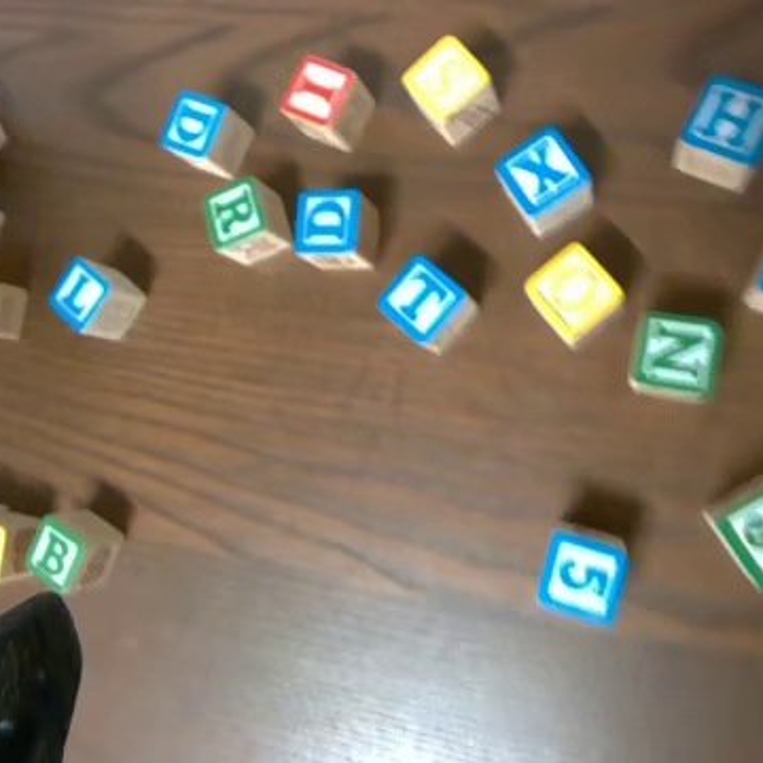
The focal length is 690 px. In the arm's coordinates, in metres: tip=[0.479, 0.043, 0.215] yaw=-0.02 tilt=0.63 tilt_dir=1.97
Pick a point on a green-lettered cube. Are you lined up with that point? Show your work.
Green-lettered cube: at (679, 340)
Where the gripper would land if it went straight down: (547, 524)
Error right in the picture ≈ 0.055 m
Error up in the picture ≈ 0.075 m
Picture right, in the arm's axes = (cos(yaw), sin(yaw)) = (cos(-0.02), sin(-0.02)) = (1.000, -0.020)
Picture up, in the arm's axes = (-sin(yaw), cos(yaw)) = (0.020, 1.000)
Move = error right * picture right + error up * picture up = 0.055 * (1.000, -0.020) + 0.075 * (0.020, 1.000) = (0.057, 0.074) m
New position = tip + move = (0.479, 0.043) + (0.057, 0.074) = (0.536, 0.117) m
Distance to move = sqrt(0.057^2 + 0.074^2) = 0.093 m
Lined up (within 0.02 m)? 0.093 >= 0.02, so no
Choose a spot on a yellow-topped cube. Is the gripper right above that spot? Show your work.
Yellow-topped cube: at (575, 295)
Where the gripper would land if it went straight down: (547, 524)
Error right in the picture ≈ 0.016 m
Error up in the picture ≈ 0.095 m
Picture right, in the arm's axes = (cos(yaw), sin(yaw)) = (cos(-0.02), sin(-0.02)) = (1.000, -0.020)
Picture up, in the arm's axes = (-sin(yaw), cos(yaw)) = (0.020, 1.000)
Move = error right * picture right + error up * picture up = 0.016 * (1.000, -0.020) + 0.095 * (0.020, 1.000) = (0.018, 0.095) m
New position = tip + move = (0.479, 0.043) + (0.018, 0.095) = (0.497, 0.138) m
Distance to move = sqrt(0.018^2 + 0.095^2) = 0.097 m
Lined up (within 0.02 m)? 0.097 >= 0.02, so no
